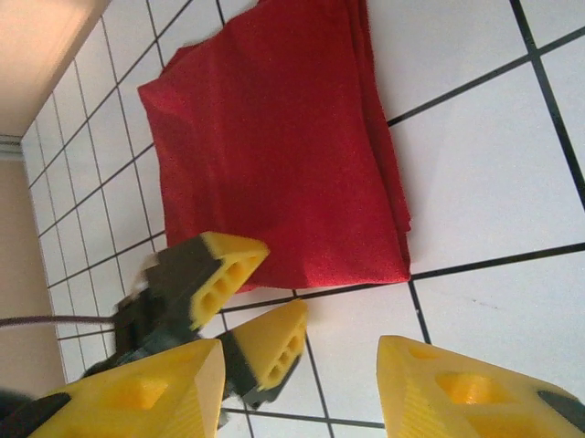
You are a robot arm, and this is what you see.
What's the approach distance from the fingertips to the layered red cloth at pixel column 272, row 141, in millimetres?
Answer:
About 204 millimetres along the axis.
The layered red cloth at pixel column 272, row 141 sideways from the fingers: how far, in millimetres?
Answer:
About 17 millimetres to the left, I think.
